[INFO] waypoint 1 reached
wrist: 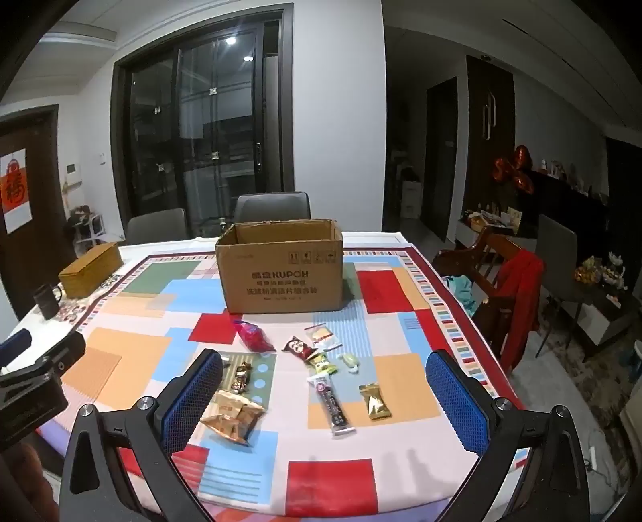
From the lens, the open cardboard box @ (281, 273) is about 44.5cm away.
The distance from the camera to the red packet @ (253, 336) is 38.7cm.
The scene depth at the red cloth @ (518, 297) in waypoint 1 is 56.8cm.
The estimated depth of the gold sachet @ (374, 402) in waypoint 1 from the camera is 30.4cm.
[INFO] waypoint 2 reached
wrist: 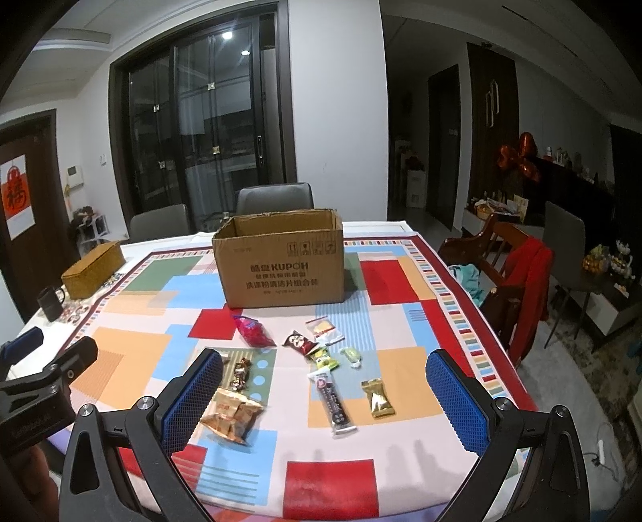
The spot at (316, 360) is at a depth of 35.2cm.
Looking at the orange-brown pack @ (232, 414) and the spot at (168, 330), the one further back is the spot at (168, 330).
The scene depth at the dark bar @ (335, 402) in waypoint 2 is 28.4cm.
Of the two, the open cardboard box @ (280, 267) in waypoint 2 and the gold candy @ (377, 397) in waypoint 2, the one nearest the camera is the gold candy.
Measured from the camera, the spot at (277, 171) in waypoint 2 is 157.8cm away.
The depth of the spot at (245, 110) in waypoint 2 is 135.3cm.
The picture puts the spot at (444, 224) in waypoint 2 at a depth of 296.9cm.
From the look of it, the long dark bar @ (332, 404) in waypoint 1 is 29.6cm from the camera.
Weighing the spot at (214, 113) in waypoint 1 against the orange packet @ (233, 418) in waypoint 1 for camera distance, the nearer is the orange packet @ (233, 418) in waypoint 1.
